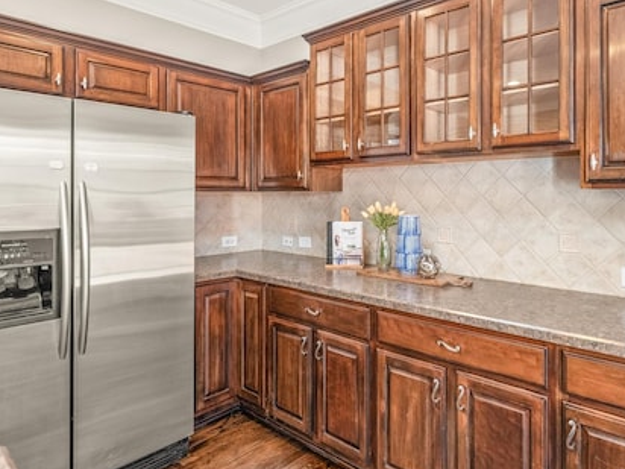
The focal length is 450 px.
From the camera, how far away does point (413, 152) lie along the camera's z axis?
2.27m

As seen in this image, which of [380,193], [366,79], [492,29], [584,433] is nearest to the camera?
[584,433]

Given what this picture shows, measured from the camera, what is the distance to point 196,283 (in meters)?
2.82

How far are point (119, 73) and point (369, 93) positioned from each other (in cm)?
147

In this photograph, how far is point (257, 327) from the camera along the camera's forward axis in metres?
2.86

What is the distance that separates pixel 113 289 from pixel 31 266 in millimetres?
343

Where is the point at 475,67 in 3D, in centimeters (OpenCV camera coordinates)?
(77, -78, 197)

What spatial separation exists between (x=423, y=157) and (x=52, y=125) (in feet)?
5.63

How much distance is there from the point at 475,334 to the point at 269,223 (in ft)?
7.80

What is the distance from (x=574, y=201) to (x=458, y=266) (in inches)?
29.1

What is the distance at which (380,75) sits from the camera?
2399 millimetres

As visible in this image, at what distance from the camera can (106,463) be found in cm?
241

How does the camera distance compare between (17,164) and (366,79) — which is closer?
(17,164)

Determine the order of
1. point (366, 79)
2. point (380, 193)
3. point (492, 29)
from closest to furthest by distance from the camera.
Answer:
point (492, 29) → point (366, 79) → point (380, 193)

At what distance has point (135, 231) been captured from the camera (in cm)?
239

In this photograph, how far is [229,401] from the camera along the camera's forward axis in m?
3.05

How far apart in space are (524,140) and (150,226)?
1.87 metres

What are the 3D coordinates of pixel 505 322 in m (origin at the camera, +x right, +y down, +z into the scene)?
(0.73, 0.33, 1.64)

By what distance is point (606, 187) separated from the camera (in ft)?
5.31

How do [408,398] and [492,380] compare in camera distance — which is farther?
[408,398]

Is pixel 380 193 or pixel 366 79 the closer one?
pixel 366 79

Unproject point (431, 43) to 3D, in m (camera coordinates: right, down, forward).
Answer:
(0.61, -0.97, 2.15)

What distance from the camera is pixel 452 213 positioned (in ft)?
8.31
